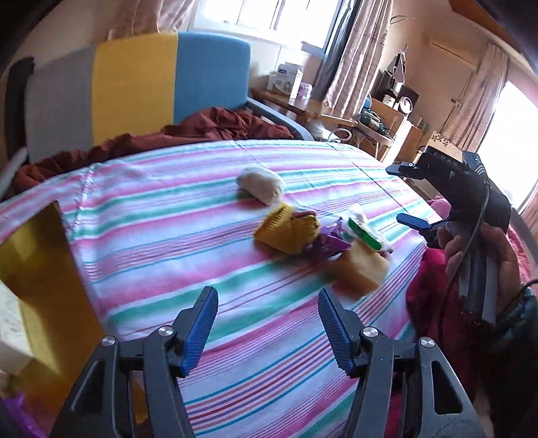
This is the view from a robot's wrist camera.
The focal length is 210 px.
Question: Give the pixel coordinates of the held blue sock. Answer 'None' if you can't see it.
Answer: None

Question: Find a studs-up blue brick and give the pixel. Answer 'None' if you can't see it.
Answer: None

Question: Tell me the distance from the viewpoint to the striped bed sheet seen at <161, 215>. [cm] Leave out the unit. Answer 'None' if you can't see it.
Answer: 26

